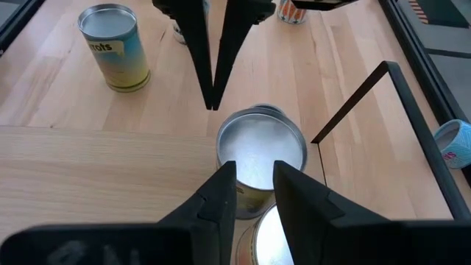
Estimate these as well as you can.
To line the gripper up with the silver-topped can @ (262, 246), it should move 1 centimetre right and 5 centimetres down.
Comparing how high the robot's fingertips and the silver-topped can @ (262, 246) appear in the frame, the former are higher.
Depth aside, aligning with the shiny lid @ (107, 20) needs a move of 17 centimetres left and 8 centimetres up.
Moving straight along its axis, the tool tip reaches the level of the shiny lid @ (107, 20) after 23 centimetres.
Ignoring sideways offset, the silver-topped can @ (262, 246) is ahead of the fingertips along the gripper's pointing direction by 1 centimetre.
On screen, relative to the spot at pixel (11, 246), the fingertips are higher.
